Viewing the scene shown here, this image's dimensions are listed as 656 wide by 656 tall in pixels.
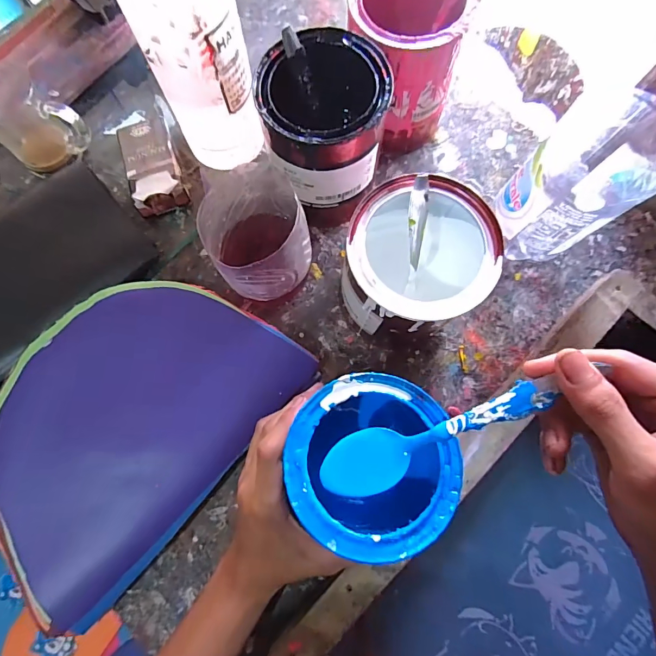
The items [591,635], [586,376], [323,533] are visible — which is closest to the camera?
[586,376]

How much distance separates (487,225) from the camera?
0.286m

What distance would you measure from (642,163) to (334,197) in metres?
0.252

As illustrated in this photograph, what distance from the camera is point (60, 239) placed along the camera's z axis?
1.308 feet

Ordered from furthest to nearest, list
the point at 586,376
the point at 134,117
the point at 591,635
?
1. the point at 134,117
2. the point at 591,635
3. the point at 586,376

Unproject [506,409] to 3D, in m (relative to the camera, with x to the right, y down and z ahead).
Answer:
(0.103, 0.047, 0.234)

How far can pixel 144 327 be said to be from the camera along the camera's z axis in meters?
0.385

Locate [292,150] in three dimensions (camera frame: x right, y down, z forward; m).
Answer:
(-0.028, -0.142, 0.310)

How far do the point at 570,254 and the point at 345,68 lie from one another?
0.972 feet

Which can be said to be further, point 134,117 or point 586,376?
point 134,117

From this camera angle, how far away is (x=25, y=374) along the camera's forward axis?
361mm

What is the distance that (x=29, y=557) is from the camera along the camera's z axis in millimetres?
334

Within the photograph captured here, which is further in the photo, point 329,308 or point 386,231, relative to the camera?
point 329,308

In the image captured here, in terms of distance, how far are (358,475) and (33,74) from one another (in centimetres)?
53.6

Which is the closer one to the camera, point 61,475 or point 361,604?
point 361,604

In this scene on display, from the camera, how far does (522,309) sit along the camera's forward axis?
16.30 inches

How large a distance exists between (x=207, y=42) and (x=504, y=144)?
0.337 meters

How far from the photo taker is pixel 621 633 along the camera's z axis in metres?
0.345

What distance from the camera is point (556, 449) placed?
222mm

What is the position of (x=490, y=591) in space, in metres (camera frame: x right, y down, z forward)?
(0.139, 0.227, 0.351)

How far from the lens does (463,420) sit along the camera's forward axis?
0.240 meters

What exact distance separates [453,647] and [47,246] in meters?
0.527

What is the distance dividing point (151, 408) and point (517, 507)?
35.4cm
